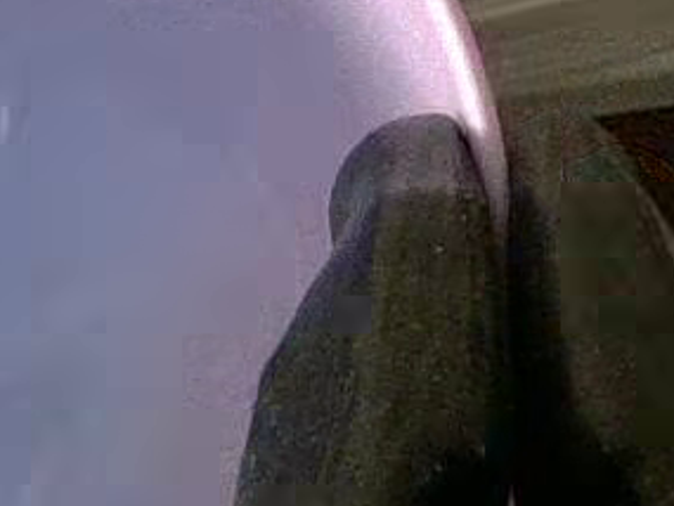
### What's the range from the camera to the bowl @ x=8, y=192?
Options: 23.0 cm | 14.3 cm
14.3 cm

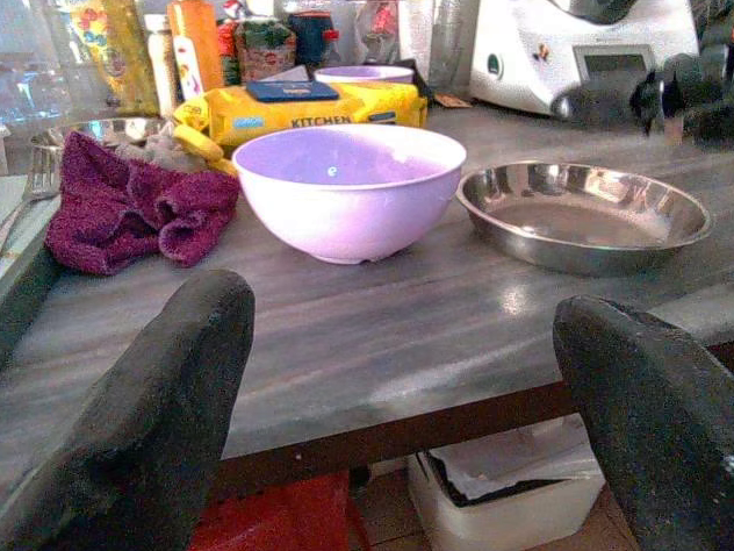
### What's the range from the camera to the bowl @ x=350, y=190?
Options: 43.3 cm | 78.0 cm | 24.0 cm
24.0 cm

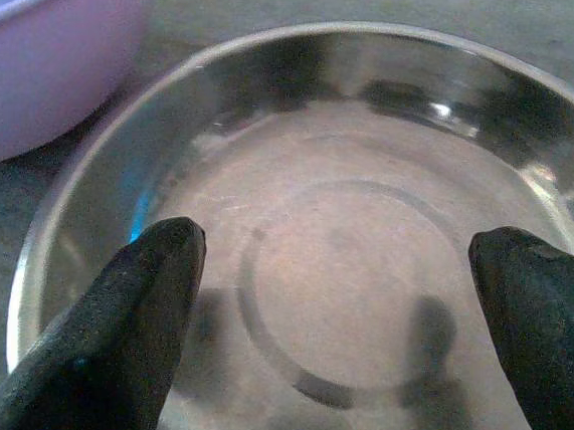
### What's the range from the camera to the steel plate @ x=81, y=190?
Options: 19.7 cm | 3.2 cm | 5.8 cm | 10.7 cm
10.7 cm

